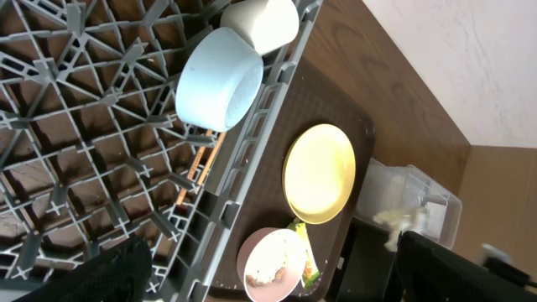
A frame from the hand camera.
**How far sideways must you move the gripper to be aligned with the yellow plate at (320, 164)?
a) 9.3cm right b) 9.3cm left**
a

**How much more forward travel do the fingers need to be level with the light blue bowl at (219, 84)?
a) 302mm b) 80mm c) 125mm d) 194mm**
d

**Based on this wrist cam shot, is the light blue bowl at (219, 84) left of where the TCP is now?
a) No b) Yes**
b

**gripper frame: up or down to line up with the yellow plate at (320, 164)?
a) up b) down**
b

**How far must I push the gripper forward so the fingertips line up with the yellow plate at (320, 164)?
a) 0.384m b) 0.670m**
a

